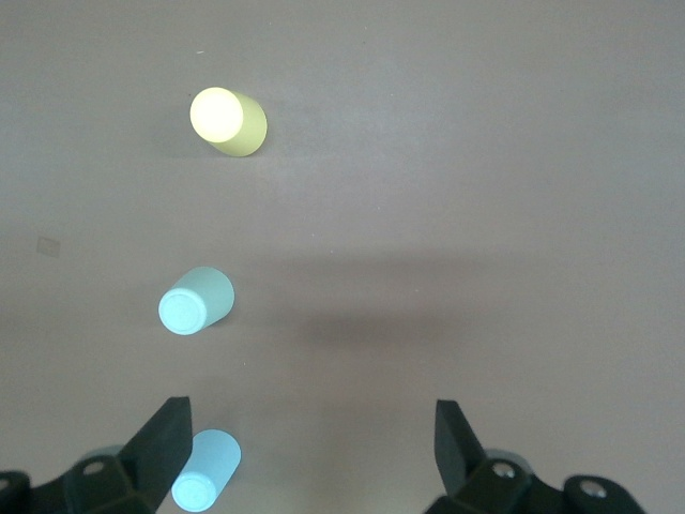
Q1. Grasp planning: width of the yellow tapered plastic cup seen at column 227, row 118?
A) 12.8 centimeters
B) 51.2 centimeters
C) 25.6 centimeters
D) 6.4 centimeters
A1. D) 6.4 centimeters

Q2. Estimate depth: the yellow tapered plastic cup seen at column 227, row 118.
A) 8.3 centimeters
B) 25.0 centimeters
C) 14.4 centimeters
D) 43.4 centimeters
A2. D) 43.4 centimeters

